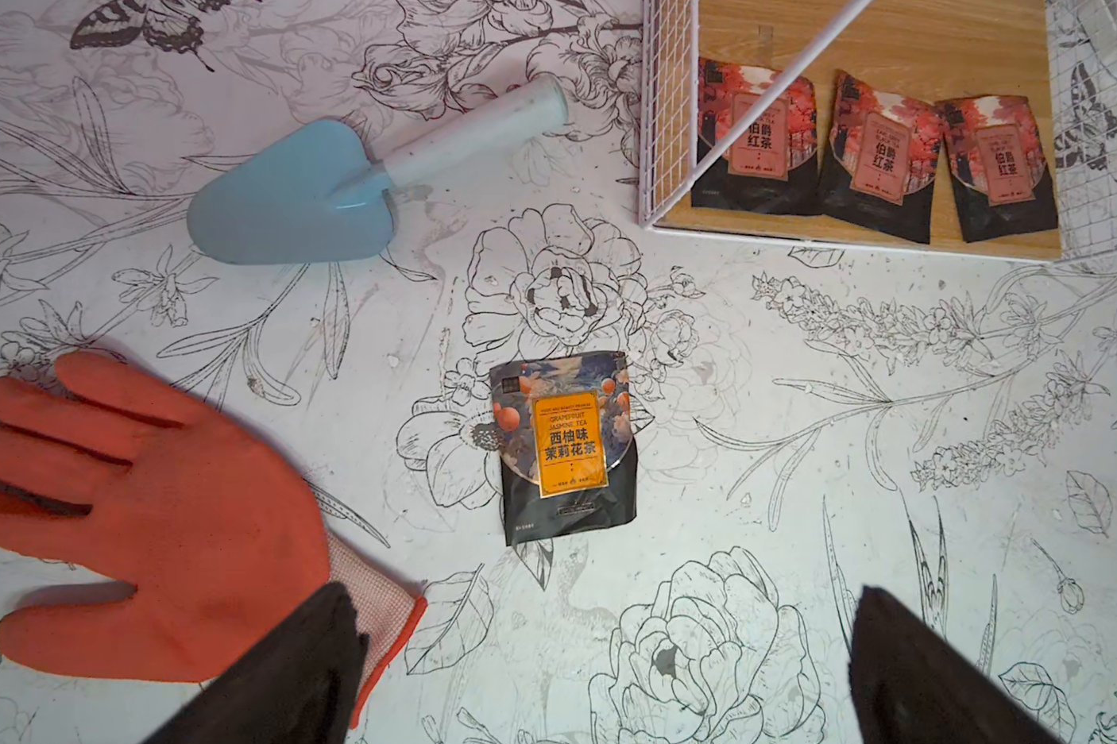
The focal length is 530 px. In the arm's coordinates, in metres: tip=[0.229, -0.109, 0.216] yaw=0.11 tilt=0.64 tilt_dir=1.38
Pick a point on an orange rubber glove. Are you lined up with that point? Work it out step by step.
Orange rubber glove: at (206, 526)
Going straight down, the gripper lands at: (529, 470)
Error right in the image ≈ -0.153 m
Error up in the image ≈ -0.019 m
Image right, in the arm's axes = (cos(yaw), sin(yaw)) = (cos(0.11), sin(0.11)) = (0.994, 0.110)
Image up, in the arm's axes = (-sin(yaw), cos(yaw)) = (-0.110, 0.994)
Move = error right × image right + error up × image up = -0.153 × (0.994, 0.110) + (-0.019) × (-0.110, 0.994) = (-0.150, -0.036) m
New position = tip + move = (0.229, -0.109) + (-0.150, -0.036) = (0.079, -0.145) m
Distance to move = √((-0.150)² + (-0.036)²) = 0.154 m
Lined up (within 0.02 m)? 0.154 ≥ 0.02, so no
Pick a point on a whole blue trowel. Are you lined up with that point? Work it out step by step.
Whole blue trowel: at (301, 206)
Going straight down, the gripper lands at: (529, 470)
Error right in the image ≈ -0.120 m
Error up in the image ≈ 0.131 m
Image right, in the arm's axes = (cos(yaw), sin(yaw)) = (cos(0.11), sin(0.11)) = (0.994, 0.110)
Image up, in the arm's axes = (-sin(yaw), cos(yaw)) = (-0.110, 0.994)
Move = error right × image right + error up × image up = -0.120 × (0.994, 0.110) + 0.131 × (-0.110, 0.994) = (-0.134, 0.117) m
New position = tip + move = (0.229, -0.109) + (-0.134, 0.117) = (0.095, 0.008) m
Distance to move = √((-0.134)² + 0.117²) = 0.178 m
Lined up (within 0.02 m)? 0.178 ≥ 0.02, so no
